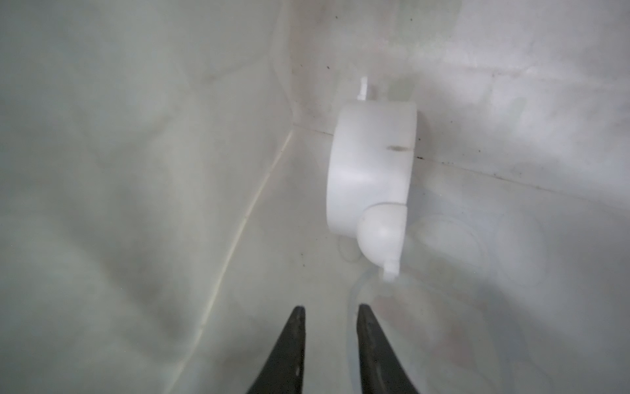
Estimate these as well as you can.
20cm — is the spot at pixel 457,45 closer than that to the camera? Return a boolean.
True
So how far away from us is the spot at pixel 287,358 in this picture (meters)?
Looks like 0.073m.
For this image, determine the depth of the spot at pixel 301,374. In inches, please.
Its depth is about 3.4in.
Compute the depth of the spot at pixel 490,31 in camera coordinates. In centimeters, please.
I'd estimate 12.0cm.
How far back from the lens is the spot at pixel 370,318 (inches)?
Maybe 3.3in.
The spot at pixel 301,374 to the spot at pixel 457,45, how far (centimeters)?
Looks like 17.8cm.
